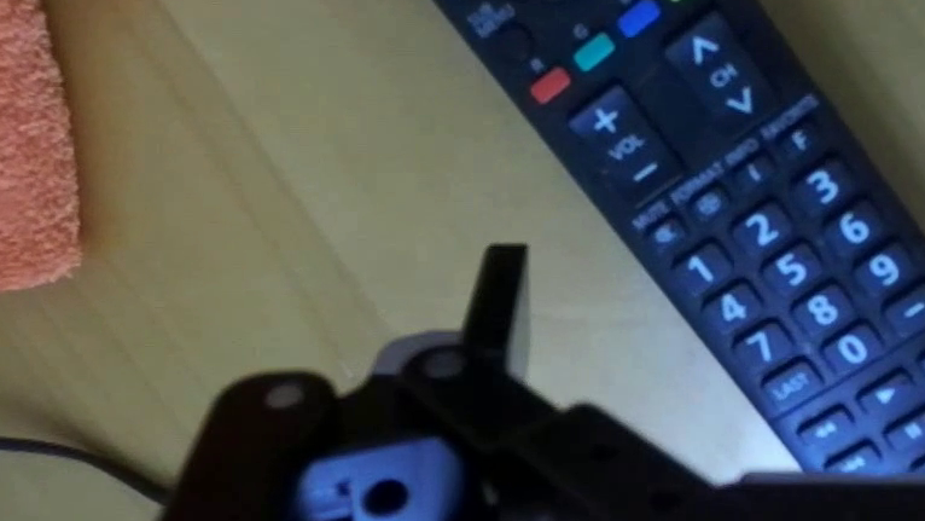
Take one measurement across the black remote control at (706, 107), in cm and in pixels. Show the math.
True span ~ 4.8 cm
Endpoints: (591, 198), (785, 46)
Apparent span = sqrt((785 - 591)**2 + (198 - 46)**2) = 246 px
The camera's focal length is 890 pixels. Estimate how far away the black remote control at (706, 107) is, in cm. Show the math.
Distance from the camera = focal length * true span / apparent span = 890 * 4.8 / 246 = 17.4 cm
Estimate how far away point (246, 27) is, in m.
0.20
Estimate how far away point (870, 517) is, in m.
0.09
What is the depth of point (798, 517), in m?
0.09
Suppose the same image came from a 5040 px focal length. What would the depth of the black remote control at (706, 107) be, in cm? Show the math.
Distance from the camera = focal length * true span / apparent span = 5040 * 4.8 / 246 = 98.3 cm
